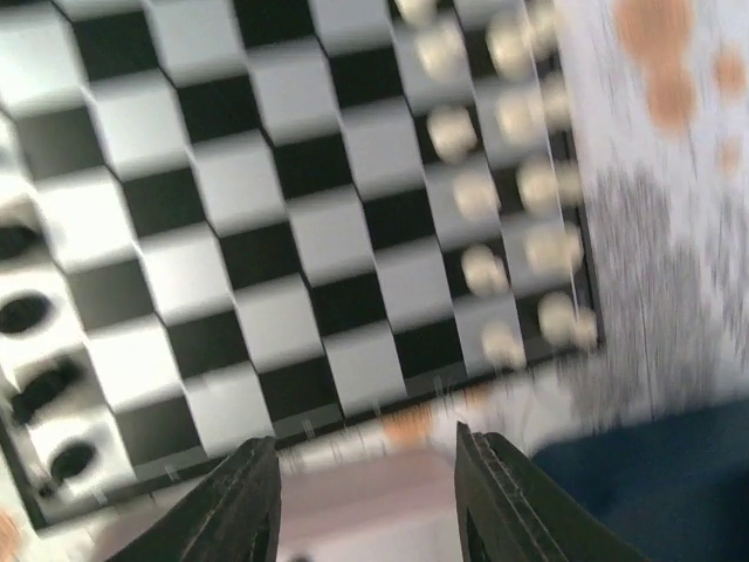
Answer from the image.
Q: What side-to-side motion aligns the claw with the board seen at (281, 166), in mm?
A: left: 43 millimetres
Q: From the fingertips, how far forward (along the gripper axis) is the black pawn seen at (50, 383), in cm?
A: about 9.1 centimetres
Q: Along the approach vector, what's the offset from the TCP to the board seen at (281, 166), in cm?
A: about 14.4 centimetres
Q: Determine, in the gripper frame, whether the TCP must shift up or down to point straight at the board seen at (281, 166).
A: up
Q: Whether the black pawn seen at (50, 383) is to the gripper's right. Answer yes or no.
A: no
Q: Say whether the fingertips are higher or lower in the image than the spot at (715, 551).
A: higher
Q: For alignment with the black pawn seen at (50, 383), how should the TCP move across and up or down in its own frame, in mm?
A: left: 134 millimetres / down: 52 millimetres
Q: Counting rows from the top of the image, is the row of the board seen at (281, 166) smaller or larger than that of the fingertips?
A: smaller
